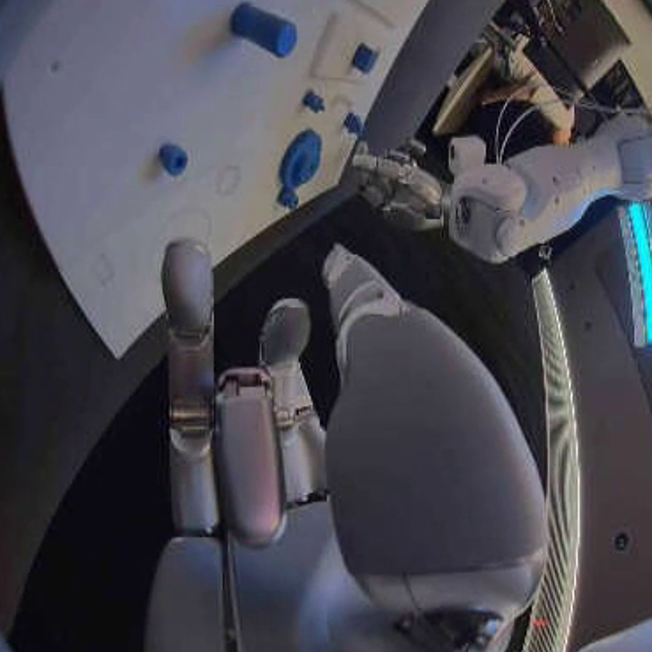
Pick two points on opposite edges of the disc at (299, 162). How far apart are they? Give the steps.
Physical size ≈ 5.6 cm
Edge pixels: (285, 185), (317, 137)
Size in pixels = √((317 − 285)² + (185 − 137)²) = 58 px
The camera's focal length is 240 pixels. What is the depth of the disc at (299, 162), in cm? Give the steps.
Depth = focal length × physical size / size in pixels = 240 × 5.6 / 58 = 23.2 cm
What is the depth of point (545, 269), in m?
2.09
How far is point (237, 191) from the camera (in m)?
0.19
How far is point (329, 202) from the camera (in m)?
0.44
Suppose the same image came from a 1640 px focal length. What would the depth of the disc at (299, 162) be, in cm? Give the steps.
Depth = focal length × physical size / size in pixels = 1640 × 5.6 / 58 = 158.3 cm
